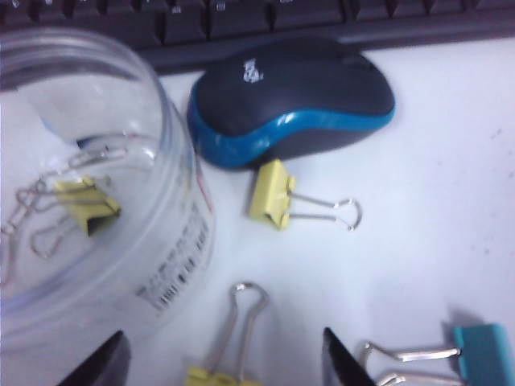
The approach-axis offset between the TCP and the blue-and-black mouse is 8cm.
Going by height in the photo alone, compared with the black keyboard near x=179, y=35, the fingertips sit lower.
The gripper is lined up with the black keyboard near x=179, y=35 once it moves 4cm left and 5cm up.
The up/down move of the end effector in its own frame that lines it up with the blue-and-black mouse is 4cm up.
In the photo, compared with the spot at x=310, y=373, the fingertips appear higher.
